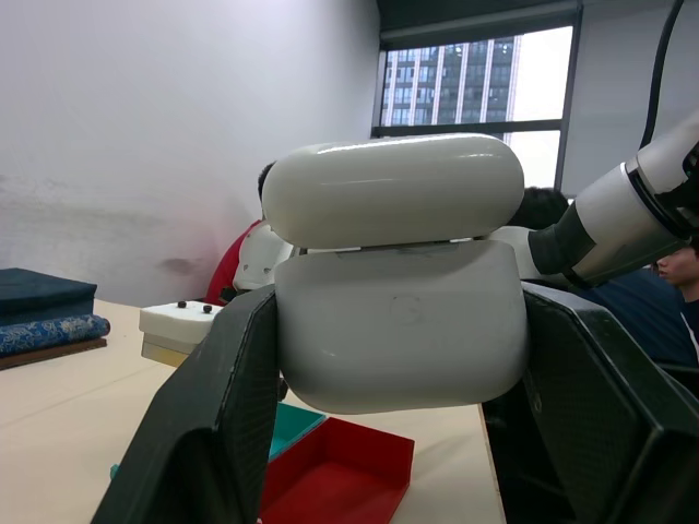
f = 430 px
How far from the camera would you say point (x=32, y=206) is (cm)? No need to be exact. -> 84 cm.
How far from the camera would you say the white case at (x=399, y=273) is (cm)? No need to be exact. -> 9 cm.
How far from the camera would you say point (x=563, y=305) is (cm)? No need to be exact. -> 8 cm.
How far from the camera would you say point (x=339, y=437) is (cm)? No need to be exact. -> 34 cm.
